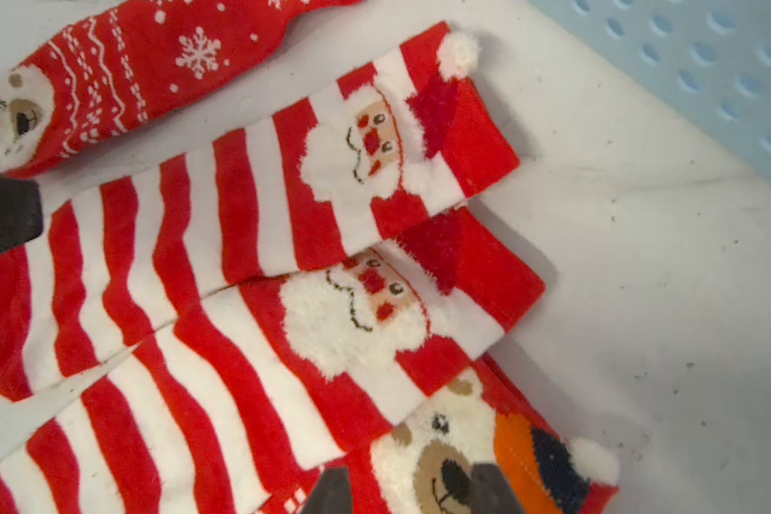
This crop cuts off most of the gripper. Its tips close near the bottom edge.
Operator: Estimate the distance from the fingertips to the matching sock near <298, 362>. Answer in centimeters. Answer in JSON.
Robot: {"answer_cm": 8.4}
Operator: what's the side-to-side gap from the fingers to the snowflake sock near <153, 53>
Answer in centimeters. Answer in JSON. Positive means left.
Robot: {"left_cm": 12.9}
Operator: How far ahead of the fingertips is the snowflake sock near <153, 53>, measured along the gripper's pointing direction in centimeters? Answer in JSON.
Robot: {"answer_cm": 18.5}
